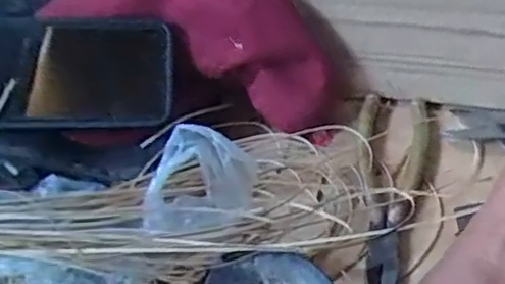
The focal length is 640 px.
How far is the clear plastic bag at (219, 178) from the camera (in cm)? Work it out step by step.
Edges: (152, 178), (256, 178)
Real size ~ 6.5 cm
Apparent size = 256 - 152 = 104 px
Depth = focal length * real size / apparent size = 640 * 6.5 / 104 = 40.0 cm
